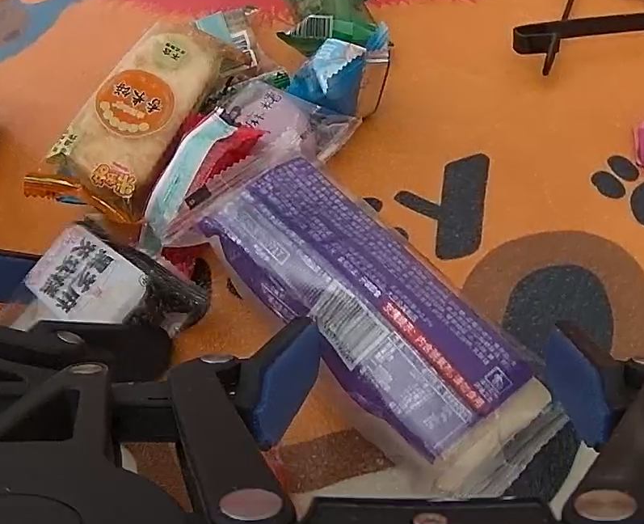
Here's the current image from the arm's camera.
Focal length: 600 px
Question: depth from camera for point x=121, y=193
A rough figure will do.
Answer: 8 in

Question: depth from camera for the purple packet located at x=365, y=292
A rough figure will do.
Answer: 6 in

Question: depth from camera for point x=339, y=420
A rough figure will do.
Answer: 7 in

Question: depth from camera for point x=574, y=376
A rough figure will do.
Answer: 4 in

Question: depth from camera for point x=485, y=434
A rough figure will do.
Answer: 6 in

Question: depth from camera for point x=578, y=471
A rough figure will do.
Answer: 6 in

